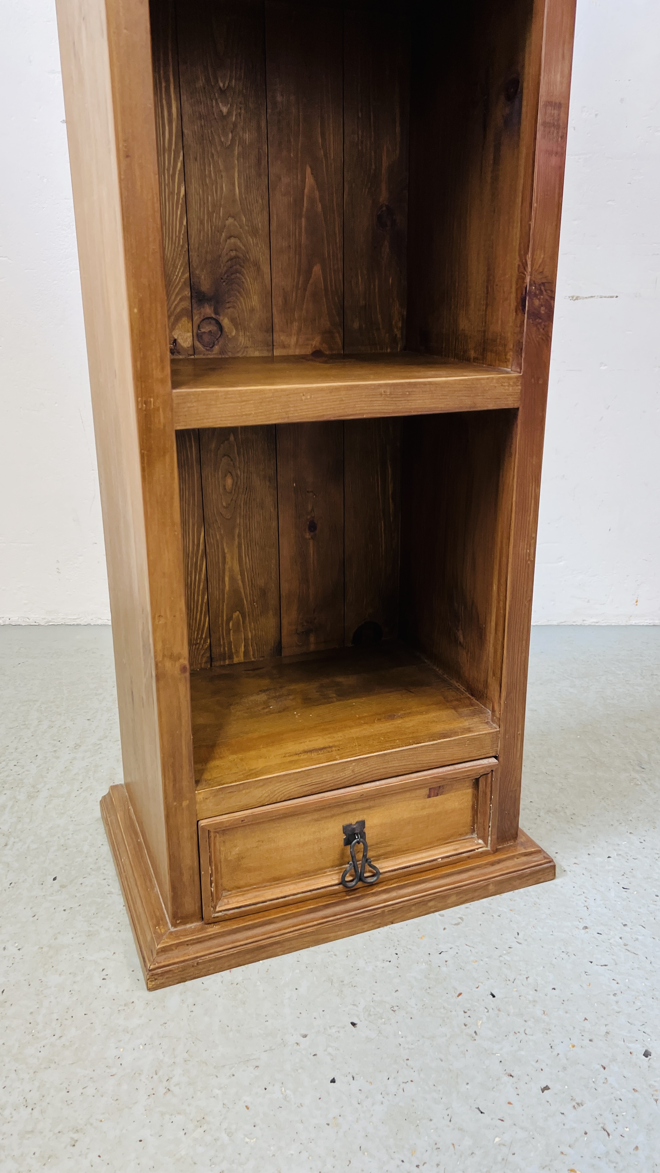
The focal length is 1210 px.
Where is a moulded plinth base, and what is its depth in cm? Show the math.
Position in the image: (299, 920)
Edge pixels: (129, 916), (552, 877)
Size in the image = sqrt((552 - 129)**2 + (916 - 877)**2) = 425 px
Real size ~ 50.0 cm
Depth = focal length * real size / size in the image = 1210 * 50.0 / 425 = 142.4 cm
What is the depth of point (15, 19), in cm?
212.9
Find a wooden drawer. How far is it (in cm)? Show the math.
Position in the image: (318, 847)
Edge pixels: (203, 875), (490, 798)
Size in the image = sqrt((490 - 203)**2 + (875 - 798)**2) = 297 px
Real size ~ 35.0 cm
Depth = focal length * real size / size in the image = 1210 * 35.0 / 297 = 142.6 cm
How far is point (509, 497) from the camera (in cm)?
139.5
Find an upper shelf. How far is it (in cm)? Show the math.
Position in the image: (331, 388)
Edge pixels: (174, 393), (519, 384)
Size in the image = sqrt((519 - 174)**2 + (393 - 384)**2) = 345 px
Real size ~ 37.1 cm
Depth = focal length * real size / size in the image = 1210 * 37.1 / 345 = 130.1 cm
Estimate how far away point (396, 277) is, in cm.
161.4
